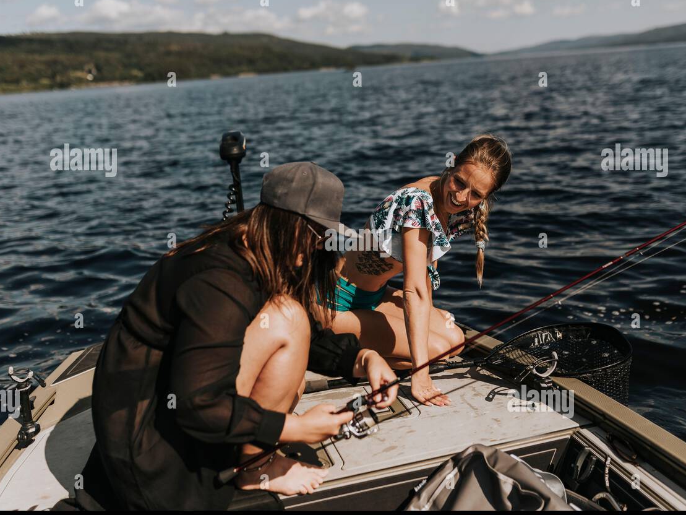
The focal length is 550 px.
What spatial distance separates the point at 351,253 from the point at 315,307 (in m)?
1.62

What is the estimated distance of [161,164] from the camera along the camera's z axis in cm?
2067

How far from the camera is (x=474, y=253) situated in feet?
31.4

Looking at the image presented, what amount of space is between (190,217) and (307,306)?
11.1 meters

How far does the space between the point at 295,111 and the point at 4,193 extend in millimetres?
25226

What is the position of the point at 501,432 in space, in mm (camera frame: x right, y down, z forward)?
(908, 1001, 3120)

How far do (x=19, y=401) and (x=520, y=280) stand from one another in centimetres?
668

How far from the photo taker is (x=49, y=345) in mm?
7099

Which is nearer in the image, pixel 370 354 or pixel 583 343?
pixel 370 354

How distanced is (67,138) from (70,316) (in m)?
26.7

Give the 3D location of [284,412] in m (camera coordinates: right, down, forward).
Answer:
(-0.26, 0.70, 2.48)

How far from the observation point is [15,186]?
58.2 ft

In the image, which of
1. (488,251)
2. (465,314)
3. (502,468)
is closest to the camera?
(502,468)

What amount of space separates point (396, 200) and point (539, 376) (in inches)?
59.2

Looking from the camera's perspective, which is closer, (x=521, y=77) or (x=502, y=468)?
(x=502, y=468)

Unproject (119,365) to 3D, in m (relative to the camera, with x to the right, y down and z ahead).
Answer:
(-0.89, 0.43, 2.22)

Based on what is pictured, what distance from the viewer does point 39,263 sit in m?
10.2

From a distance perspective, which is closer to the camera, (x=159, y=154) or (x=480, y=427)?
(x=480, y=427)

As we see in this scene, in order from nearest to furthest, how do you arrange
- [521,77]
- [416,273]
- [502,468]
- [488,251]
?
[502,468], [416,273], [488,251], [521,77]

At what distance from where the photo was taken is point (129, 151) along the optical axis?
24.7m

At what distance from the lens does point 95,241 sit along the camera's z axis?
1153 cm

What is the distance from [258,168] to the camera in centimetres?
1952

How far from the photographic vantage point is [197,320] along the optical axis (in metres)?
2.01
